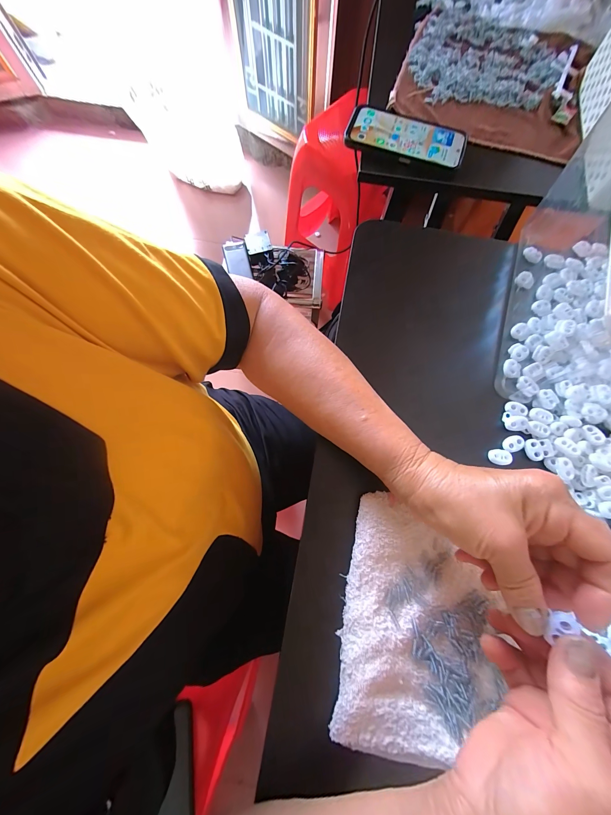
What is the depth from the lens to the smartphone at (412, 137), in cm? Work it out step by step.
Edges: (348, 123), (464, 155)
Actual size across the view ≈ 16.8 cm
Size in the image = sqrt((464 - 348)^2 + (155 - 123)^2) = 120 px
Focal length ≈ 280 px
Depth = focal length * actual size / size in the image = 280 * 16.8 / 120 = 39.2 cm
